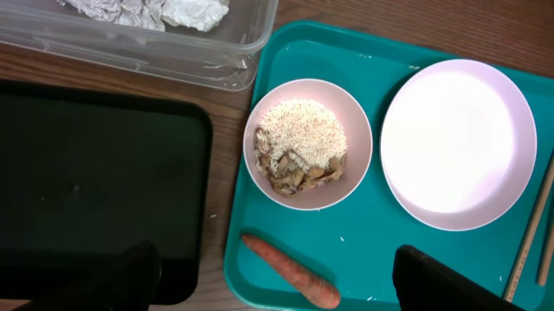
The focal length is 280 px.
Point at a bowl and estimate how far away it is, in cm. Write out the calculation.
Location: (318, 90)
Edges: (308, 79), (308, 209)
Span in pixels = 209 - 79 = 130 px
True span ~ 12.1 cm
Depth = focal length * true span / span in pixels = 280 * 12.1 / 130 = 26.1 cm
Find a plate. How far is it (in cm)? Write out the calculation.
Location: (459, 134)
Edges: (458, 60), (458, 230)
Span in pixels = 230 - 60 = 170 px
True span ~ 18.8 cm
Depth = focal length * true span / span in pixels = 280 * 18.8 / 170 = 31.0 cm
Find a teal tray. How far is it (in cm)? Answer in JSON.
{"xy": [368, 63], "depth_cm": 30.9}
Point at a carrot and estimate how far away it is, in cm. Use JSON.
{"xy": [314, 288], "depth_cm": 28.6}
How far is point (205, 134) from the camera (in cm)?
28.8
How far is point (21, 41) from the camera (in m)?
0.262
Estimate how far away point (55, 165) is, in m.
0.271
